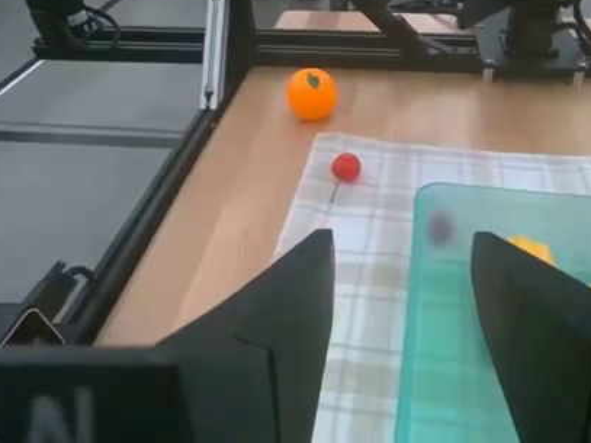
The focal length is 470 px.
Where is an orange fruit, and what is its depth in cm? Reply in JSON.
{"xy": [311, 86], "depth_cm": 47.4}
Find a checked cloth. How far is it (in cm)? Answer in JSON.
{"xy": [366, 215], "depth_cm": 39.0}
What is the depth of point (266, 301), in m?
0.071
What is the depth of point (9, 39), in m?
2.689
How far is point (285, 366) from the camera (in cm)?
6.8
